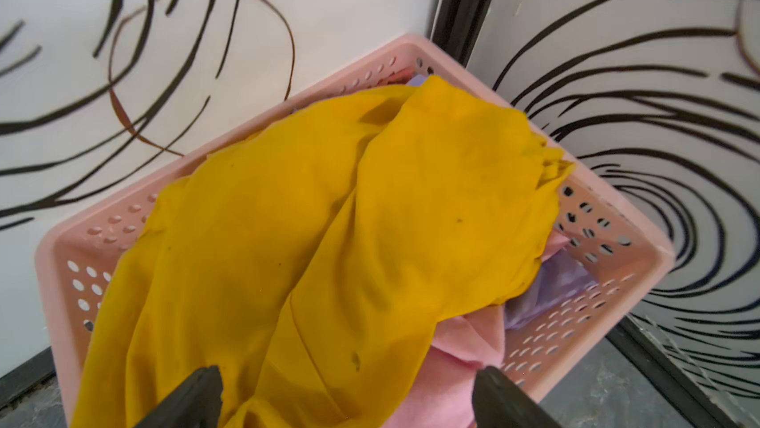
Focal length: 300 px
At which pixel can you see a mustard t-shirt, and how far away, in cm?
[322, 232], 15.2 cm

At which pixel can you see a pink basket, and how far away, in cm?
[50, 296], 18.4 cm

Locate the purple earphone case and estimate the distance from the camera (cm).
There isn't a purple earphone case in this view.

